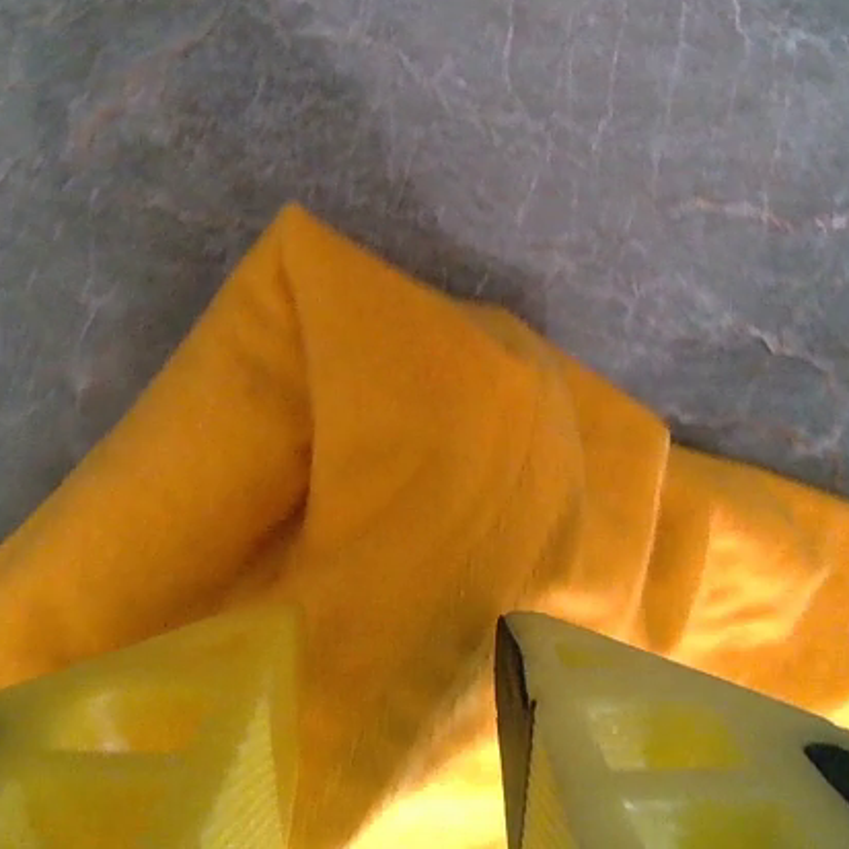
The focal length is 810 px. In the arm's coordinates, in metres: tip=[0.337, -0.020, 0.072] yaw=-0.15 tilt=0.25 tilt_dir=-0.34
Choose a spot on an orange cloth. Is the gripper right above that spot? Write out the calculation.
Orange cloth: at (360, 447)
Going straight down, the gripper lands at: (399, 657)
Offset right in the image ≈ 0.001 m
Offset up in the image ≈ 0.016 m
Image right, in the arm's axes = (cos(yaw), sin(yaw)) = (cos(-0.15), sin(-0.15)) = (0.989, -0.149)
Image up, in the arm's axes = (-sin(yaw), cos(yaw)) = (0.149, 0.989)
Move = offset right * image right + offset up * image up = 0.001 * (0.989, -0.149) + 0.016 * (0.149, 0.989) = (0.003, 0.016) m
Target = tip + move = (0.337, -0.020) + (0.003, 0.016) = (0.340, -0.004) m
Distance to move = sqrt(0.003^2 + 0.016^2) = 0.016 m
Lined up (within 0.02 m)? 0.016 < 0.02, so yes
